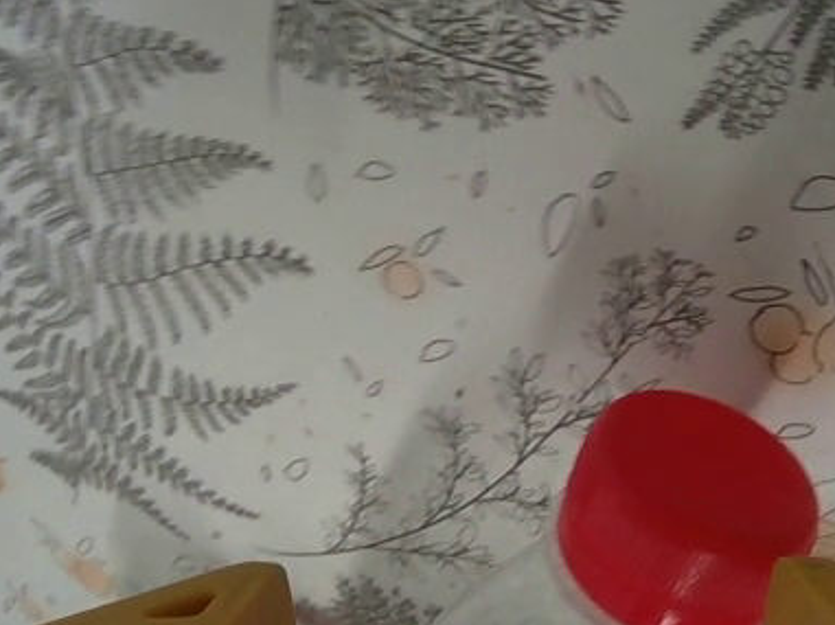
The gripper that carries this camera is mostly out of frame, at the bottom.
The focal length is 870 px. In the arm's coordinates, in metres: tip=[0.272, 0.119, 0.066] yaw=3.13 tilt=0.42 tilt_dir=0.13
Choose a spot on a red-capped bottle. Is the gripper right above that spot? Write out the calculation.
Red-capped bottle: at (684, 514)
Going straight down, the gripper lands at: (588, 501)
Offset right in the image ≈ 0.012 m
Offset up in the image ≈ 0.001 m
Image right, in the arm's axes = (cos(yaw), sin(yaw)) = (cos(3.13), sin(3.13)) = (-1.000, 0.012)
Image up, in the arm's axes = (-sin(yaw), cos(yaw)) = (-0.012, -1.000)
Move = offset right × image right + offset up × image up = 0.012 × (-1.000, 0.012) + 0.001 × (-0.012, -1.000) = (-0.012, -0.001) m
Goal = tip + move = (0.272, 0.119) + (-0.012, -0.001) = (0.260, 0.118) m
Length of the move = √((-0.012)² + (-0.001)²) = 0.012 m
Lined up (within 0.02 m)? 0.012 < 0.02, so yes
